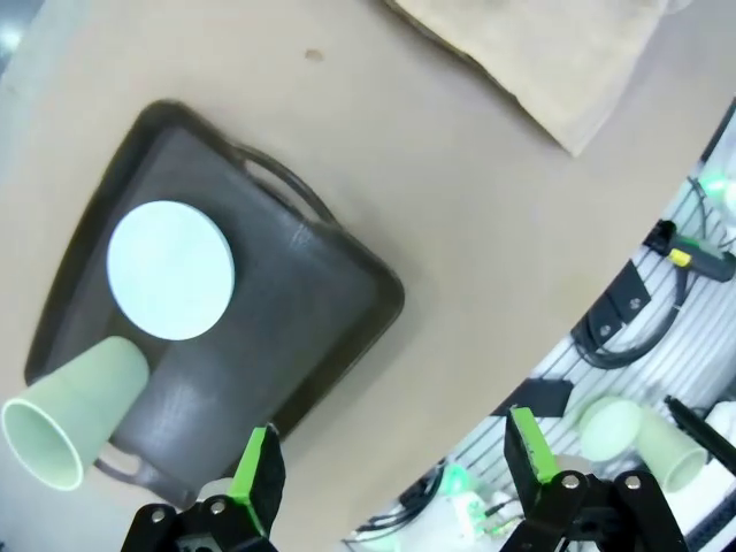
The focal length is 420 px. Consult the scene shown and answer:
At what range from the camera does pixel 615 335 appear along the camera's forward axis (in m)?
0.555

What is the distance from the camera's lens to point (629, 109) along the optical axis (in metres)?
0.332

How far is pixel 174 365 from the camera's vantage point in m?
0.387

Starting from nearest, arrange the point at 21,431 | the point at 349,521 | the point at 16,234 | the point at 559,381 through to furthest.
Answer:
the point at 21,431 < the point at 16,234 < the point at 349,521 < the point at 559,381

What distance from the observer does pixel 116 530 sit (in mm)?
472

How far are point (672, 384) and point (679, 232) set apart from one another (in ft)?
0.900

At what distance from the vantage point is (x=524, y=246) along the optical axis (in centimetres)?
36.8

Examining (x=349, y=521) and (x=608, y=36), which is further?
(x=349, y=521)

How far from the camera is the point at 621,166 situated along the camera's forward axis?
348 millimetres

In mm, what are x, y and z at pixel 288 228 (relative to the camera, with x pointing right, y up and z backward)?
(-69, 47, -353)

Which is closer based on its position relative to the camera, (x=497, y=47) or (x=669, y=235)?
(x=497, y=47)

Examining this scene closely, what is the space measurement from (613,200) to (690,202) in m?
0.299

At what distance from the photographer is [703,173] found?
0.485 meters

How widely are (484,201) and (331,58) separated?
0.182 metres

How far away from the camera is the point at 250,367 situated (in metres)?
0.389

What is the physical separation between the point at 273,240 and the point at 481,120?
0.209 meters

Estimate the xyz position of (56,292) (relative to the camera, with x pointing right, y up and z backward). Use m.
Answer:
(-0.320, -0.009, -0.347)

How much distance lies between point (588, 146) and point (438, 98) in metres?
0.151

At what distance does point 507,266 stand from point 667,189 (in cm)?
20.6

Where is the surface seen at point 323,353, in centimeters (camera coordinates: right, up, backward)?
(-4.2, -6.6, -38.6)

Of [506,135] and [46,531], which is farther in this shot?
[46,531]

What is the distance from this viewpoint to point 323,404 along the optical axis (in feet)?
1.338

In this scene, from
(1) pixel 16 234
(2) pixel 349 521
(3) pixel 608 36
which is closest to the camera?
(3) pixel 608 36
